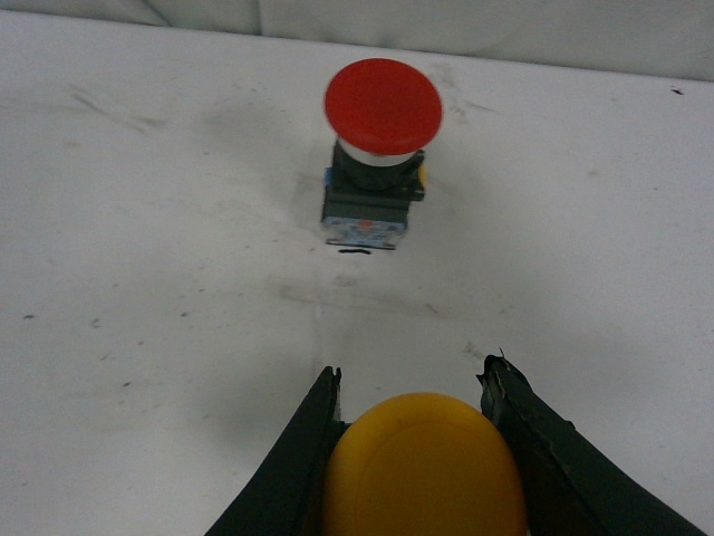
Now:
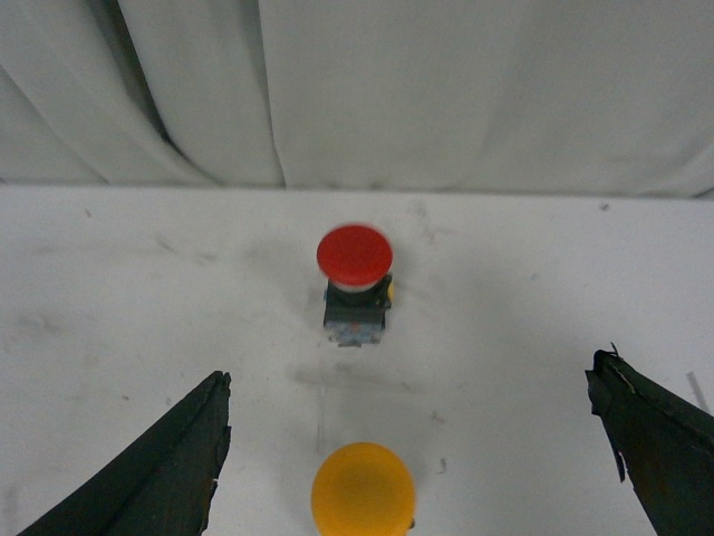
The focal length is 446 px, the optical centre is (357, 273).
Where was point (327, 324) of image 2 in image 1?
[327, 220]
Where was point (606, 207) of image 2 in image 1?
[680, 91]
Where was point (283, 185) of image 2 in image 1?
[259, 31]
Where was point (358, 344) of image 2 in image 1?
[367, 250]
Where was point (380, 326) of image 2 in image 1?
[402, 226]
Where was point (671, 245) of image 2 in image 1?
out of view
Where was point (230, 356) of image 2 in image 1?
[186, 261]
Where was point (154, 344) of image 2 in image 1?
[72, 242]
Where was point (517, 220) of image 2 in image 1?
[570, 100]
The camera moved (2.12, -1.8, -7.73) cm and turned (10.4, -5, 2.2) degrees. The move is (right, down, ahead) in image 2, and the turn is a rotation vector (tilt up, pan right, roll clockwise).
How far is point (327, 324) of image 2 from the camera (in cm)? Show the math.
In image 1: (327, 220)
Lens distortion: small
Corrected for the turn = (327, 220) rotated by (-10.4, 5, -2.2) degrees = (366, 302)
Disparity in x = 366 - 327 = 39 px
Pixels from centre = 366 - 357 = 9 px
Depth = (focal length · move right - pixels from centre · move ahead) / disparity = (446 · 2.12 - 9 · (-7.73)) / 39 = (945.52 - (-69.57)) / 39 = 1015.09 / 39 = 26.0 cm
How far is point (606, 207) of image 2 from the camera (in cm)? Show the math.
In image 1: (680, 91)
Lens distortion: small
Corrected for the turn = (680, 91) rotated by (-10.4, 5, -2.2) degrees = (715, 158)
Disparity in x = 715 - 606 = 109 px
Pixels from centre = 715 - 357 = 358 px
Depth = (focal length · move right - pixels from centre · move ahead) / disparity = (446 · 2.12 - 358 · (-7.73)) / 109 = (945.52 - (-2767.34)) / 109 = 3712.86 / 109 = 34.1 cm
